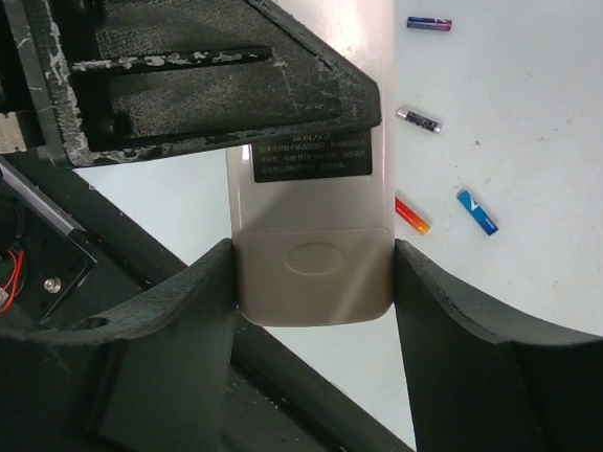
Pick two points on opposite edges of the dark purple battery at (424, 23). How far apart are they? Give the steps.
True size ≈ 4.3 cm
Endpoints: (407, 22), (451, 26)
Size in the image = √((451 − 407)² + (26 − 22)²) = 44 px
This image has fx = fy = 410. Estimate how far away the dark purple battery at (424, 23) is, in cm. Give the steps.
Depth = focal length × true size / size in the image = 410 × 4.3 / 44 = 40.1 cm
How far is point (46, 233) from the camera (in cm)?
38.6
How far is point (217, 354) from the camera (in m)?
0.109
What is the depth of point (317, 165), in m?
0.125
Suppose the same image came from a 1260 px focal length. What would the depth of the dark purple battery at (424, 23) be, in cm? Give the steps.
Depth = focal length × true size / size in the image = 1260 × 4.3 / 44 = 123.1 cm
